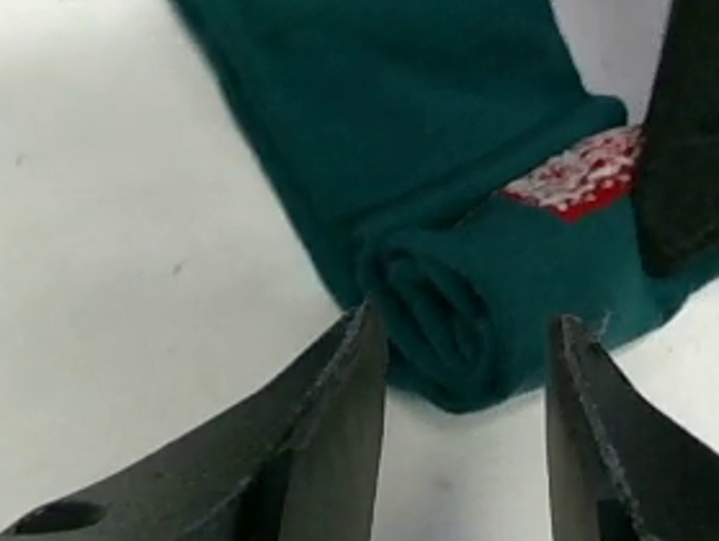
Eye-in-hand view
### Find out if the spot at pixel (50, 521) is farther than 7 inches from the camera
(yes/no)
no

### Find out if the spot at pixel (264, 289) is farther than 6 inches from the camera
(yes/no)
yes

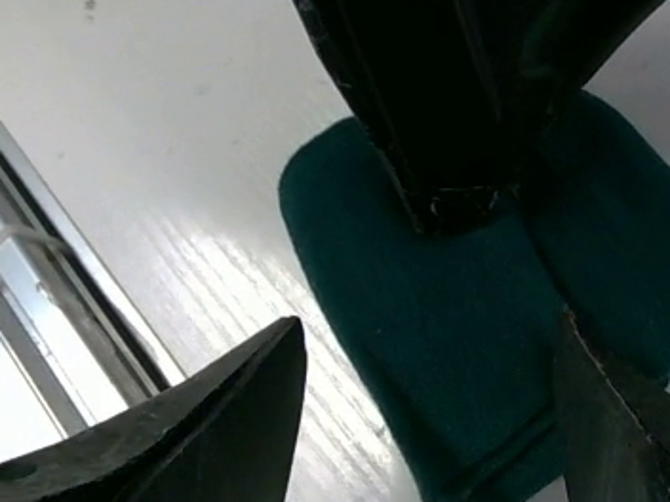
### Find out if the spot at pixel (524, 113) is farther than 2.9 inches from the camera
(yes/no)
yes

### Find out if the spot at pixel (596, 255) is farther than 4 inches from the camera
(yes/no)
yes

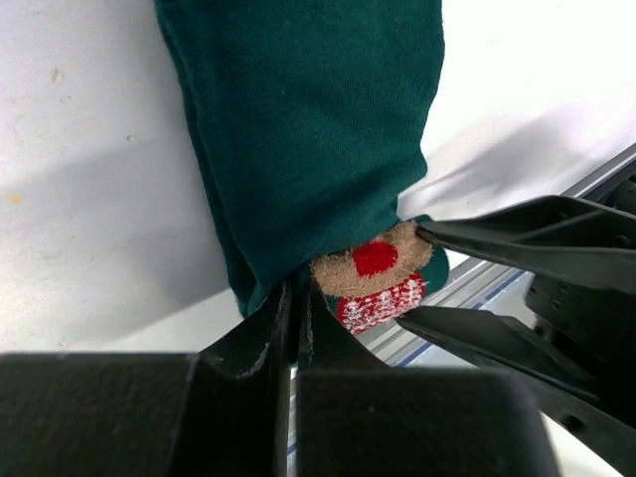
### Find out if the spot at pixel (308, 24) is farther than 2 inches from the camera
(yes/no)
yes

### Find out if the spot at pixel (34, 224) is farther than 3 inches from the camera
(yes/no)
yes

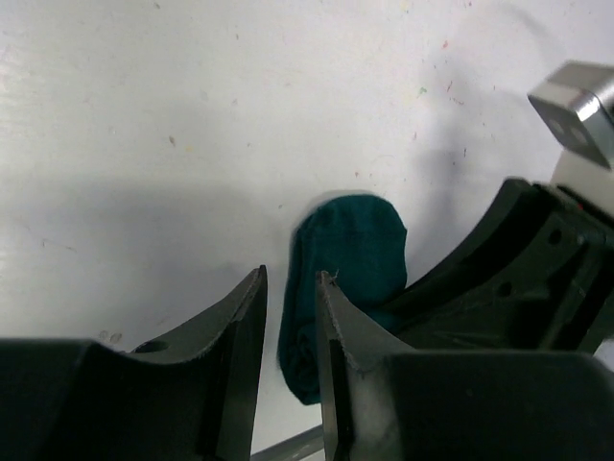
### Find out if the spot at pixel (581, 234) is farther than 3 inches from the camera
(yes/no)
yes

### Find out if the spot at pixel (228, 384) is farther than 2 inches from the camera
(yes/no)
yes

